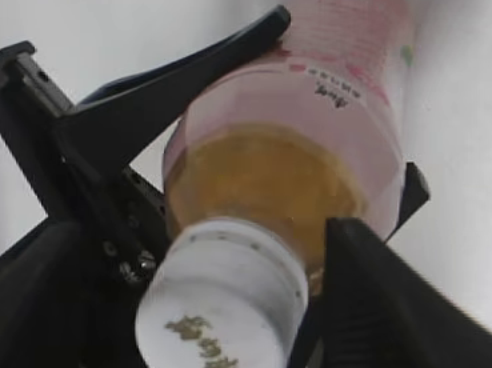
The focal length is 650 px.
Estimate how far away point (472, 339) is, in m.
0.080
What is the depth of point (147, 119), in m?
0.195
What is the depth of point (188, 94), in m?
0.191
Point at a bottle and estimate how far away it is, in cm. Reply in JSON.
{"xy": [286, 147], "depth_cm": 15.2}
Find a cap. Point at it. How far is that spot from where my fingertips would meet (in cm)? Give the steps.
Where the fingertips would meet: at (204, 266), depth ≈ 12.1 cm
Cap: at (224, 303), depth ≈ 11.5 cm
Ahead = object depth − fingertip depth = 11.5 − 12.1 = -0.6 cm
Right of the fingertips ≈ 0.4 cm
Down from the fingertips ≈ 0.5 cm
Distance = √(ahead² + right² + down²) = √((-0.6)² + 0.4² + 0.5²) = 0.9 cm
